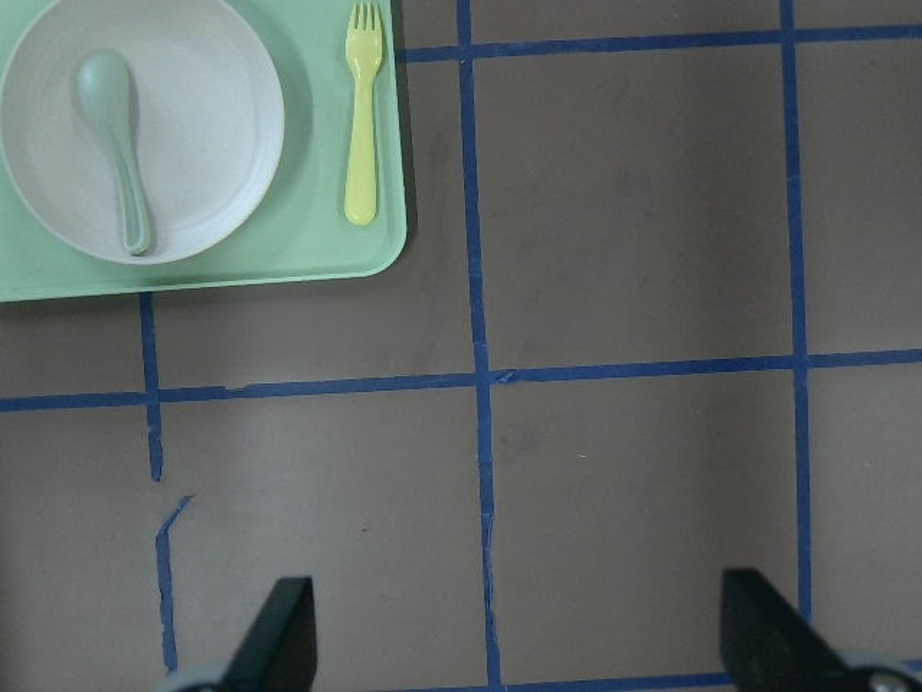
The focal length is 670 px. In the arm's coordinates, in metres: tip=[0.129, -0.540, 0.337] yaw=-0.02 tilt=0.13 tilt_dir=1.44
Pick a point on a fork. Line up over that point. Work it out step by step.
Fork: at (363, 36)
Where the gripper would land: (478, 435)
Gap right in the picture ≈ -0.076 m
Gap up in the picture ≈ 0.285 m
Picture right, in the arm's axes = (cos(yaw), sin(yaw)) = (cos(-0.02), sin(-0.02)) = (1.000, -0.020)
Picture up, in the arm's axes = (-sin(yaw), cos(yaw)) = (0.020, 1.000)
Move = gap right × picture right + gap up × picture up = -0.076 × (1.000, -0.020) + 0.285 × (0.020, 1.000) = (-0.070, 0.287) m
New position = tip + move = (0.129, -0.540) + (-0.070, 0.287) = (0.059, -0.253) m
Length of the move = √((-0.070)² + 0.287²) = 0.295 m
Already lined up (within 0.02 m)? 0.295 ≥ 0.02, so no
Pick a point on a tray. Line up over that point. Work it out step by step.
Tray: at (296, 238)
Where the gripper would land: (478, 435)
Gap right in the picture ≈ -0.130 m
Gap up in the picture ≈ 0.146 m
Picture right, in the arm's axes = (cos(yaw), sin(yaw)) = (cos(-0.02), sin(-0.02)) = (1.000, -0.020)
Picture up, in the arm's axes = (-sin(yaw), cos(yaw)) = (0.020, 1.000)
Move = gap right × picture right + gap up × picture up = -0.130 × (1.000, -0.020) + 0.146 × (0.020, 1.000) = (-0.127, 0.149) m
New position = tip + move = (0.129, -0.540) + (-0.127, 0.149) = (0.002, -0.391) m
Length of the move = √((-0.127)² + 0.149²) = 0.196 m
Already lined up (within 0.02 m)? 0.196 ≥ 0.02, so no
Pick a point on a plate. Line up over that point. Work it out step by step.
Plate: at (209, 108)
Where the gripper would land: (478, 435)
Gap right in the picture ≈ -0.189 m
Gap up in the picture ≈ 0.239 m
Picture right, in the arm's axes = (cos(yaw), sin(yaw)) = (cos(-0.02), sin(-0.02)) = (1.000, -0.020)
Picture up, in the arm's axes = (-sin(yaw), cos(yaw)) = (0.020, 1.000)
Move = gap right × picture right + gap up × picture up = -0.189 × (1.000, -0.020) + 0.239 × (0.020, 1.000) = (-0.184, 0.243) m
New position = tip + move = (0.129, -0.540) + (-0.184, 0.243) = (-0.055, -0.297) m
Length of the move = √((-0.184)² + 0.243²) = 0.305 m
Already lined up (within 0.02 m)? 0.305 ≥ 0.02, so no
